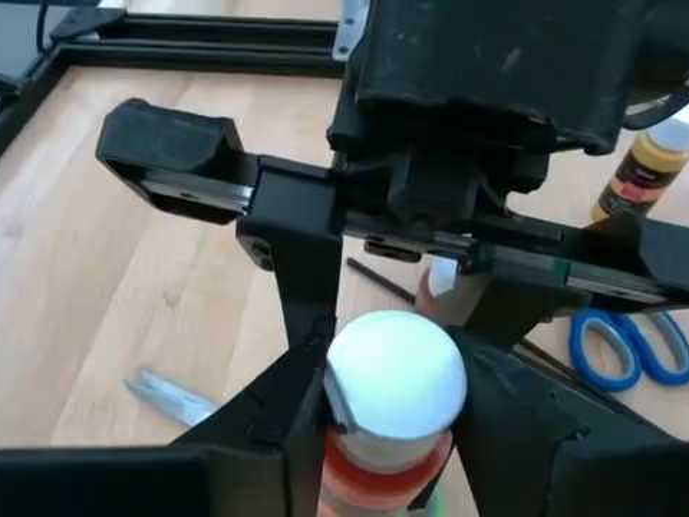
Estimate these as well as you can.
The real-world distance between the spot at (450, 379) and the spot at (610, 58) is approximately 2.5 inches.
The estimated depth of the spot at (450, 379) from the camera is 3.5 inches.
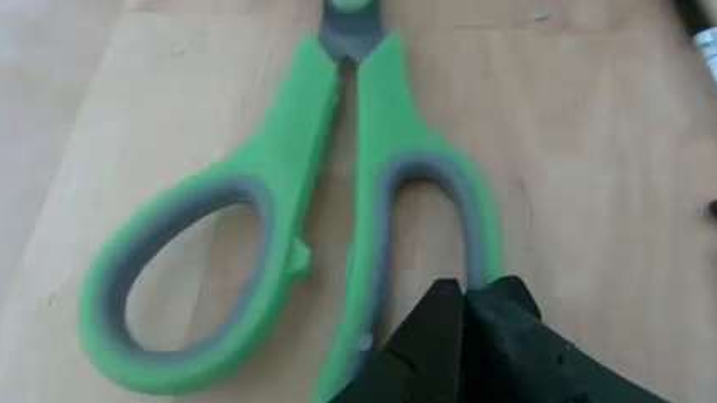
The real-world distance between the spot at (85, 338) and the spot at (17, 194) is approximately 1.8 inches.
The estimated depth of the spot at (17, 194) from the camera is 5.3 inches.
